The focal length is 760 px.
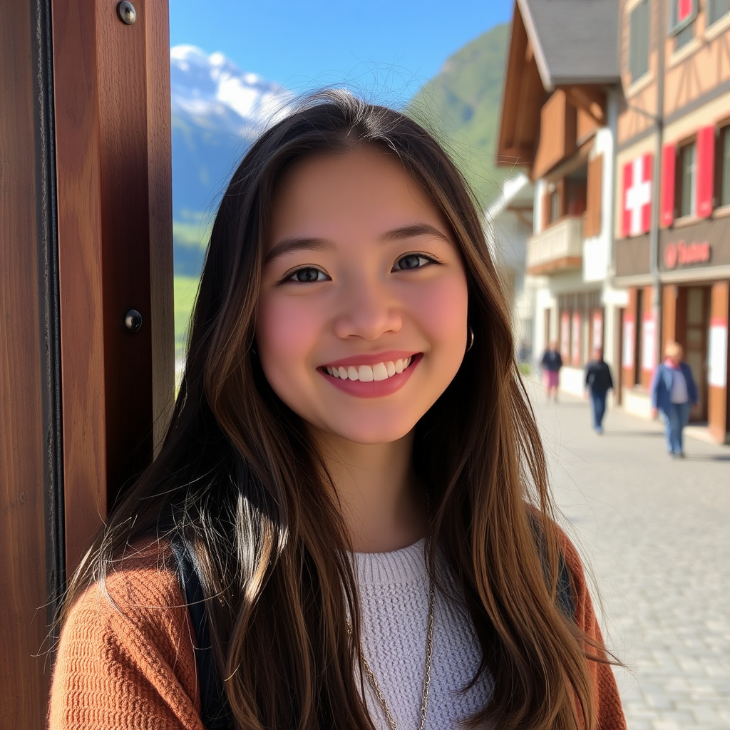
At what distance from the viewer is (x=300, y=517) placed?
133cm

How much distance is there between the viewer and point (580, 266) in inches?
814

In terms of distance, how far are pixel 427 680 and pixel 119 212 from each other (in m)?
0.97

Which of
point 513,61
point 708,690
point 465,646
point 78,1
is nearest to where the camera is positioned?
point 78,1

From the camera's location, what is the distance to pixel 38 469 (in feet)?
4.00

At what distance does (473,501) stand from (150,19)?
1101mm

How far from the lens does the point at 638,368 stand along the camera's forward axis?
16.5m

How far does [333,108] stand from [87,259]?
60 centimetres

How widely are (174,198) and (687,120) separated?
13950mm

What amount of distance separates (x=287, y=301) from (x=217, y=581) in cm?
48

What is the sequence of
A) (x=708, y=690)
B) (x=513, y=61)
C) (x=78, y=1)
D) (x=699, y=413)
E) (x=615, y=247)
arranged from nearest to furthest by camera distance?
(x=78, y=1) → (x=708, y=690) → (x=699, y=413) → (x=615, y=247) → (x=513, y=61)

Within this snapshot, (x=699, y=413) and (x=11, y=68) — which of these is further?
(x=699, y=413)

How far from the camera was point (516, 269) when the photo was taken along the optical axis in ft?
6.61

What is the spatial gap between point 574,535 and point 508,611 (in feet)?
2.19

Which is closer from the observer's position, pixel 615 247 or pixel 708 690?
pixel 708 690

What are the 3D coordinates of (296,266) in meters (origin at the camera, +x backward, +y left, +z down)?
(-1.33, 0.12, -0.17)

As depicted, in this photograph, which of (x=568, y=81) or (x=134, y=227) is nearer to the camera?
(x=134, y=227)

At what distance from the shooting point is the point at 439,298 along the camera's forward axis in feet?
4.51

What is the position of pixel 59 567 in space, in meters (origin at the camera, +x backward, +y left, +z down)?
(-1.24, 0.50, 0.33)

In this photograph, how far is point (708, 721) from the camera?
138 inches

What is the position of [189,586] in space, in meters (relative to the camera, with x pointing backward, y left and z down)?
(-1.18, 0.27, 0.34)

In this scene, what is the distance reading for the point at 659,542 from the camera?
6402mm

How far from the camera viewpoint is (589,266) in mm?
19672
